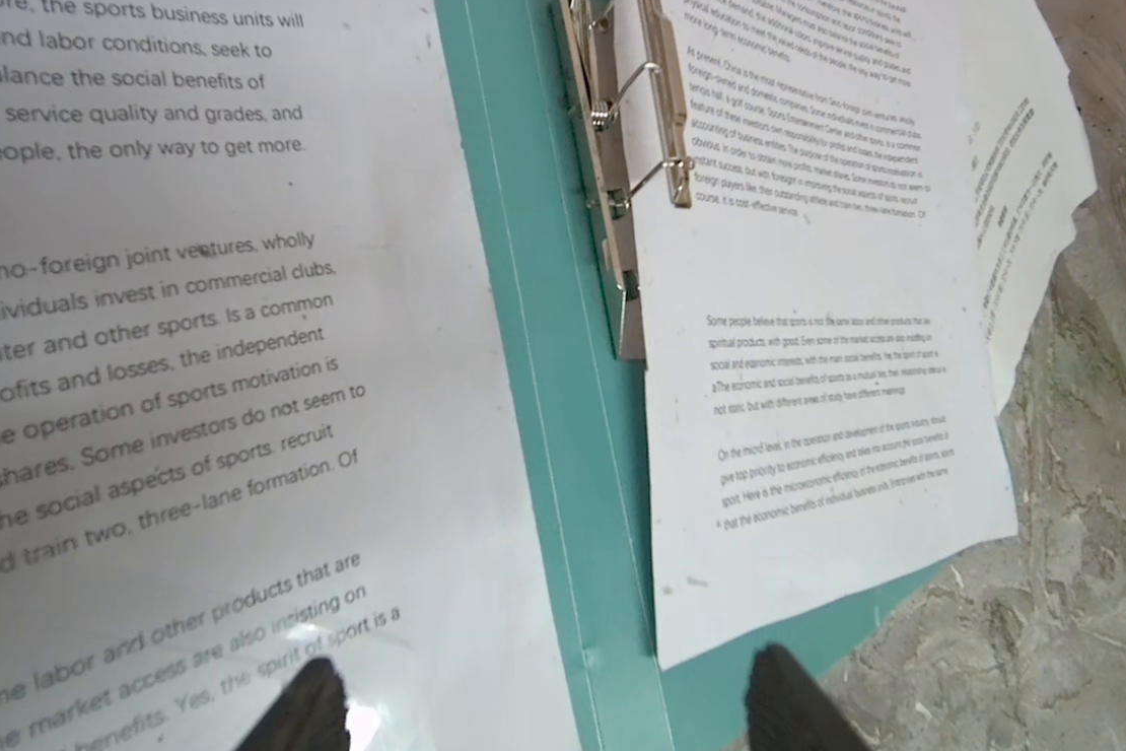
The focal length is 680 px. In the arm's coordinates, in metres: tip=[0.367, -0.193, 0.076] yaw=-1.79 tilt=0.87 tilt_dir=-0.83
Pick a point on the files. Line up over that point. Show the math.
Files: at (15, 90)
Where the gripper would land: (375, 612)
Gap right in the image ~ -0.072 m
Gap up in the image ~ 0.088 m
Image right, in the arm's axes = (cos(yaw), sin(yaw)) = (cos(-1.79), sin(-1.79)) = (-0.217, -0.976)
Image up, in the arm's axes = (-sin(yaw), cos(yaw)) = (0.976, -0.217)
Move = gap right * image right + gap up * image up = -0.072 * (-0.217, -0.976) + 0.088 * (0.976, -0.217) = (0.102, 0.051) m
Goal = tip + move = (0.367, -0.193) + (0.102, 0.051) = (0.469, -0.142) m
Distance to move = sqrt(0.102**2 + 0.051**2) = 0.114 m
Lined up before the move (within 0.02 m)? 0.114 >= 0.02, so no
